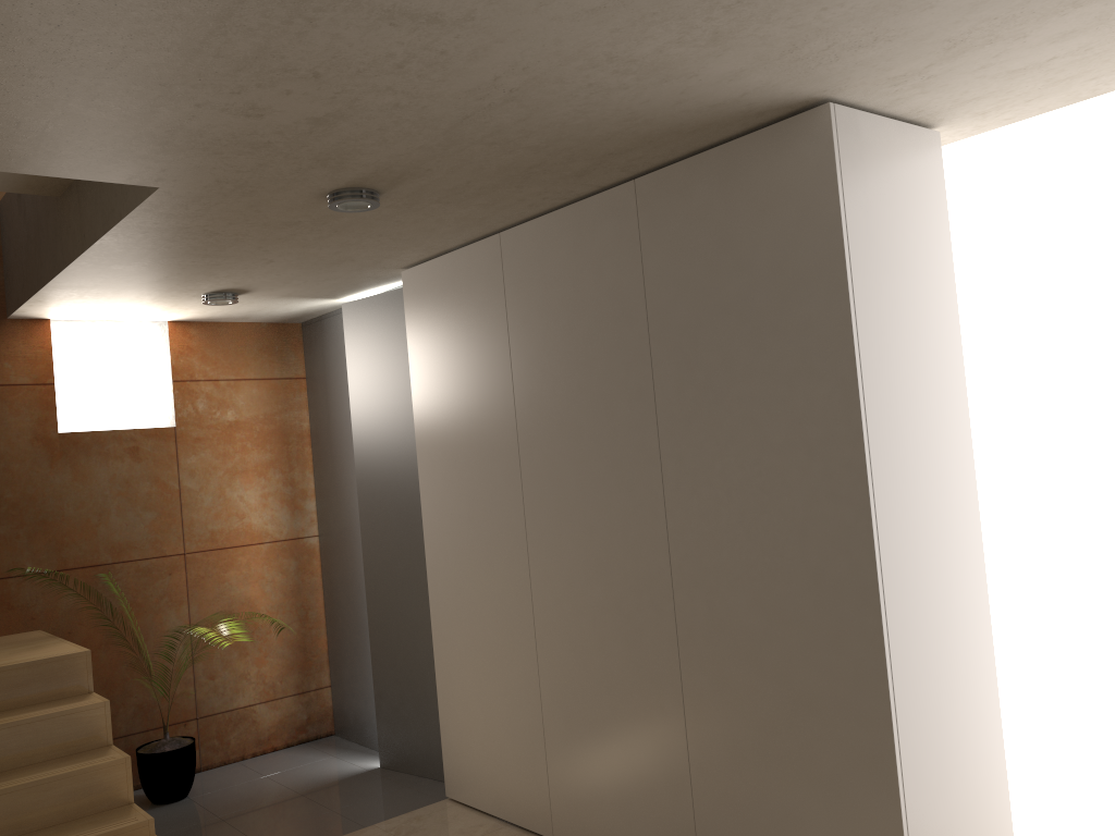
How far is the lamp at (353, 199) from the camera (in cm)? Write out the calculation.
Edge pixels: (327, 199), (379, 199)
Physical size ≈ 17.9 cm
Apparent size = 379 − 327 = 52 px
Focal length ≈ 970 px
Distance = focal length × physical size ÷ apparent size = 970 × 17.9 ÷ 52 = 333.9 cm
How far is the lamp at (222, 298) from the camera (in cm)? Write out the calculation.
Edge pixels: (201, 299), (238, 297)
Physical size ≈ 18.6 cm
Apparent size = √((238 − 201)² + (299 − 297)²) = 37 px
Distance = focal length × physical size ÷ apparent size = 970 × 18.6 ÷ 37 = 487.6 cm
